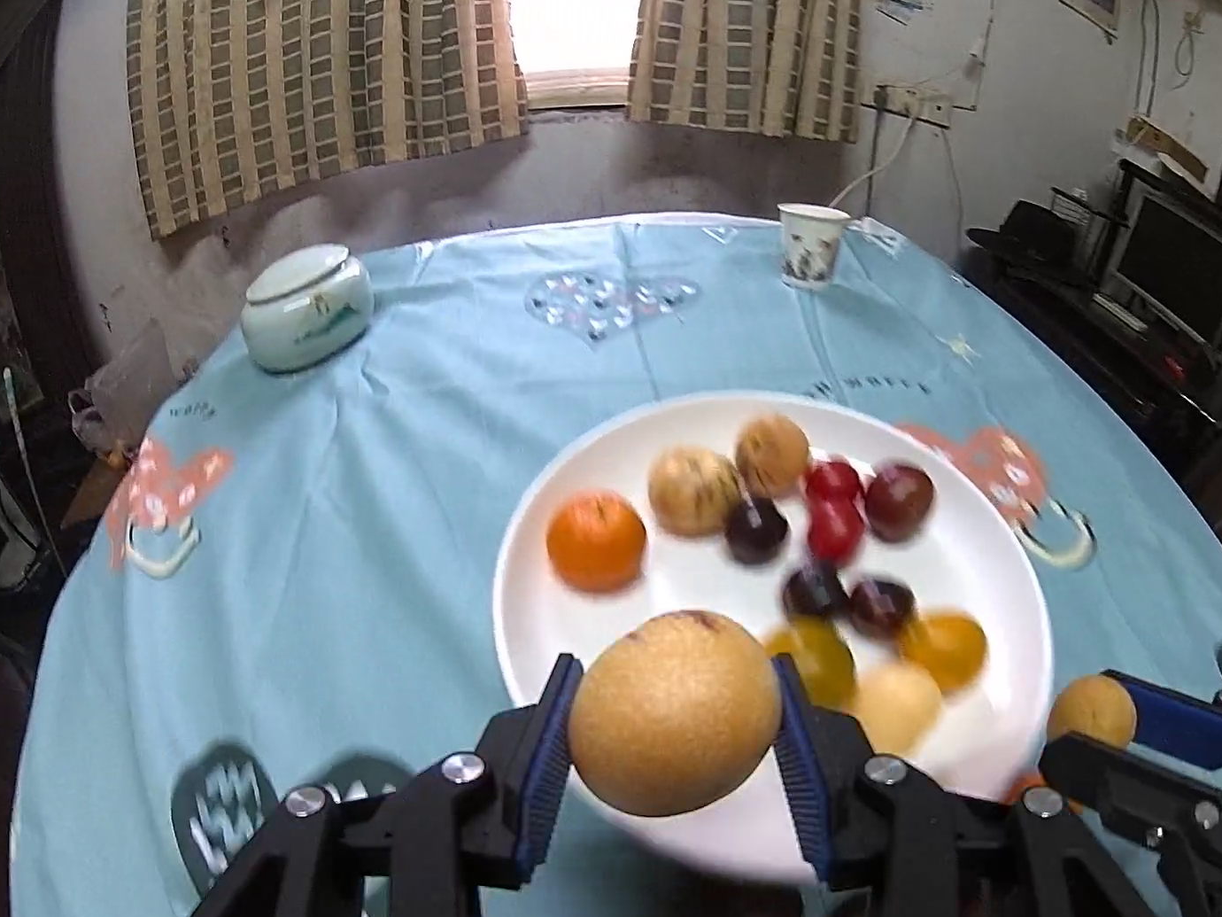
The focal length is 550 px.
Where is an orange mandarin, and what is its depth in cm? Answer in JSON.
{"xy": [595, 541], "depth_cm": 23.1}
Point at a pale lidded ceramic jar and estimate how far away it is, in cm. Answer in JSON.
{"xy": [307, 306], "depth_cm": 36.1}
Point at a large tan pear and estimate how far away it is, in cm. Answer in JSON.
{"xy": [675, 714], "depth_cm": 8.6}
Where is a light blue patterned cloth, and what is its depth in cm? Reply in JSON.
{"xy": [319, 497], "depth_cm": 29.0}
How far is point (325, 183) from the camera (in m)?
0.793
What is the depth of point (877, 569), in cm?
26.7
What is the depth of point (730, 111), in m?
0.771
